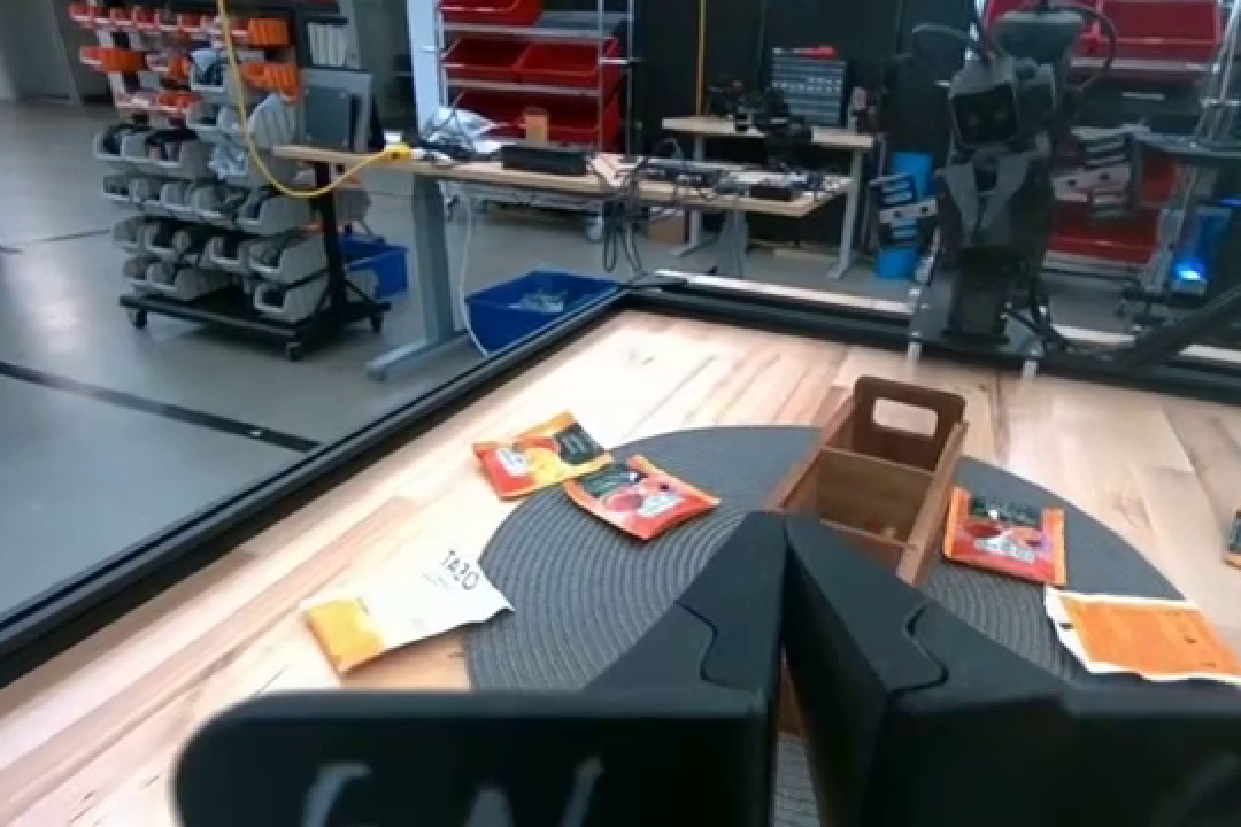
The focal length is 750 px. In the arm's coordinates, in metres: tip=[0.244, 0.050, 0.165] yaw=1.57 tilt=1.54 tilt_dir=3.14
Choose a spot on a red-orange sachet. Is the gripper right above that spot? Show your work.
Red-orange sachet: pixel (642, 501)
Going straight down, the gripper lands: below the picture
Offset right in the picture ≈ -0.043 m
Offset up in the picture ≈ 0.299 m
Picture right, in the arm's axes = (cos(yaw), sin(yaw)) = (cos(1.57), sin(1.57)) = (0.001, 1.000)
Picture up, in the arm's axes = (-sin(yaw), cos(yaw)) = (-1.000, 0.001)
Move = offset right · picture right + offset up · picture up = -0.043 · (0.001, 1.000) + 0.299 · (-1.000, 0.001) = (-0.299, -0.043) m
New position = tip + move = (0.244, 0.050) + (-0.299, -0.043) = (-0.055, 0.007) m
Length of the move = √((-0.299)² + (-0.043)²) = 0.302 m
Lined up (within 0.02 m)? 0.302 ≥ 0.02, so no
